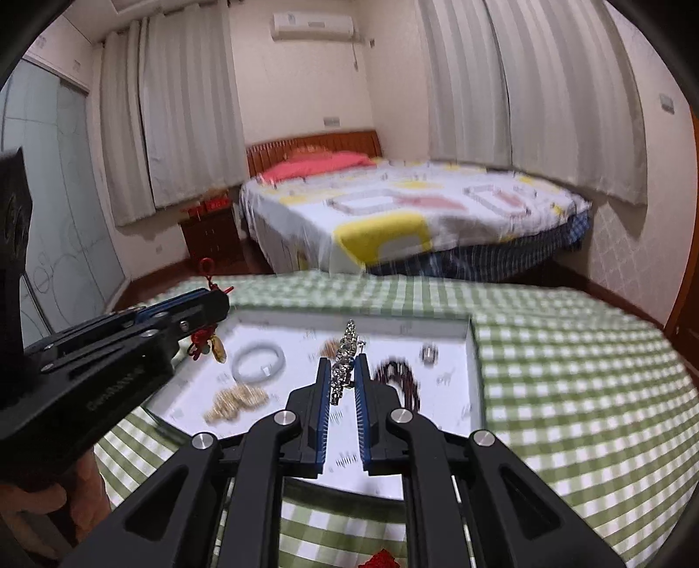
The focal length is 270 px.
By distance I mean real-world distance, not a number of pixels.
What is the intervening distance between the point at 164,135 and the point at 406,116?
7.031 feet

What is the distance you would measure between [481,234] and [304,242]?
47.2 cm

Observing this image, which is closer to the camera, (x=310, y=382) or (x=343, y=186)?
(x=310, y=382)

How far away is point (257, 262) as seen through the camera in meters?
2.020

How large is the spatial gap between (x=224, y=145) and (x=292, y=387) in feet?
7.769

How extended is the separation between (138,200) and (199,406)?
2.395m

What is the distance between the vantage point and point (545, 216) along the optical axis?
77.2 centimetres

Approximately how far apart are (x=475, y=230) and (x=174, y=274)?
236.4cm

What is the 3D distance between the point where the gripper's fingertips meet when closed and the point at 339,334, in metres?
0.213

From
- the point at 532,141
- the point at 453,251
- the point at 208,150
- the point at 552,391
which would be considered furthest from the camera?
the point at 208,150

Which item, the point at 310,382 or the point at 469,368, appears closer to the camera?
the point at 469,368

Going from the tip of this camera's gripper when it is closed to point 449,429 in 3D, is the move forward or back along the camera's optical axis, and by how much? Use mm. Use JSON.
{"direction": "forward", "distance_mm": 76}

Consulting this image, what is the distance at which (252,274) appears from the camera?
6.035ft

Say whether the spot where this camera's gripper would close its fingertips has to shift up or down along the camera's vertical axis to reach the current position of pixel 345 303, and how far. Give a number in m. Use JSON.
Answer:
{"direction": "up", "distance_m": 0.032}

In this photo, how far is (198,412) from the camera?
252 mm

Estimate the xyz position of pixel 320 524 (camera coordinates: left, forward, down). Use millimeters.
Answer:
(16, 149, 168)

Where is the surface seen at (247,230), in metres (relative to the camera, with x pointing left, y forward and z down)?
(0.874, 2.329, -0.648)

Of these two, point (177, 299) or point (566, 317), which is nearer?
point (177, 299)

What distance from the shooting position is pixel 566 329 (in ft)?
0.898

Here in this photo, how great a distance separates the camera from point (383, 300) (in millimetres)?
429

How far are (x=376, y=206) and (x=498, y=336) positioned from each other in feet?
1.568

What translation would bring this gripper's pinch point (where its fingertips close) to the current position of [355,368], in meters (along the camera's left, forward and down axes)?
(-0.005, -0.016, -0.007)

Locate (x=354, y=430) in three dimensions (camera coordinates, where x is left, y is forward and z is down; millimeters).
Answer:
(-12, 222, 118)

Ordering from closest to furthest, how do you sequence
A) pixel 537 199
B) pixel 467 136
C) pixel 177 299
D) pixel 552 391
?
pixel 177 299
pixel 552 391
pixel 537 199
pixel 467 136

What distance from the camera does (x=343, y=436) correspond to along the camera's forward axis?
8.61 inches

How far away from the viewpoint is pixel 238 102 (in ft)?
5.626

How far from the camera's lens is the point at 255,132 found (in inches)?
80.22
